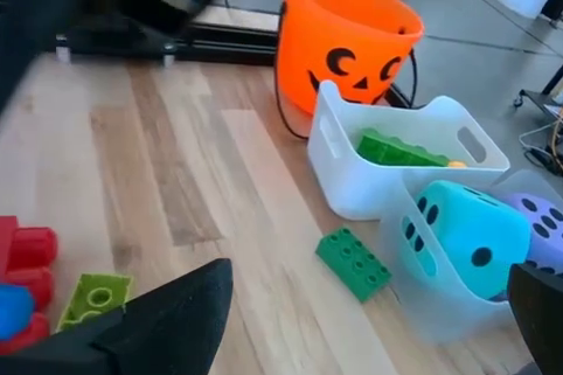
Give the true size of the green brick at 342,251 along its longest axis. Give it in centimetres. About 6.3 centimetres.
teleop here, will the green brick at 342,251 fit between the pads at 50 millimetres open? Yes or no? Yes.
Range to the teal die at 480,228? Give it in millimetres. About 294 millimetres.
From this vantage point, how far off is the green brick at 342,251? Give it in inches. About 12.9 inches.
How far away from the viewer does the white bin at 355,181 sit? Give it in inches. About 13.8 inches.
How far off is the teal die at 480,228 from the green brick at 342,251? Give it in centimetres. About 11.4 centimetres.
